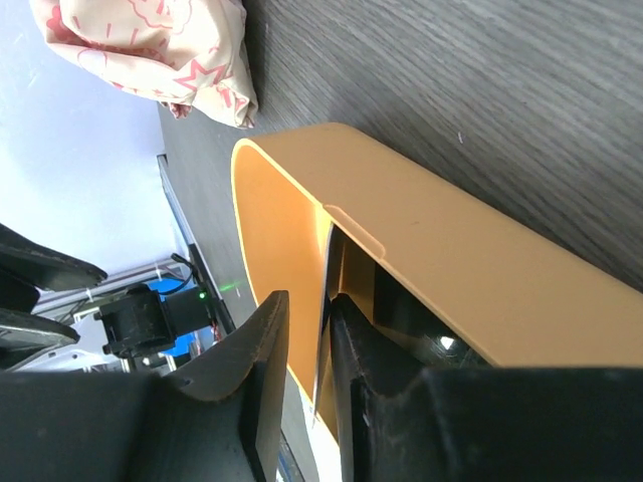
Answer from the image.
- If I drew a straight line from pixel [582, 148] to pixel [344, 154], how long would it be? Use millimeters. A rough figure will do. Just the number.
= 69
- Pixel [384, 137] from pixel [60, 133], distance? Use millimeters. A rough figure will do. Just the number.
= 681
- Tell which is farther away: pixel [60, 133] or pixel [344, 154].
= pixel [60, 133]
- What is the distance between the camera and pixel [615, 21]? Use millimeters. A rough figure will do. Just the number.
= 79
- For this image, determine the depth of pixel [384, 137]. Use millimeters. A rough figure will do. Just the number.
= 154
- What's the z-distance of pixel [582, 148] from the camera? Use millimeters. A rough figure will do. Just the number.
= 91
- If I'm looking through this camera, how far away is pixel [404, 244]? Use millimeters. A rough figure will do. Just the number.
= 104
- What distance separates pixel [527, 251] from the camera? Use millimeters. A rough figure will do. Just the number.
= 99
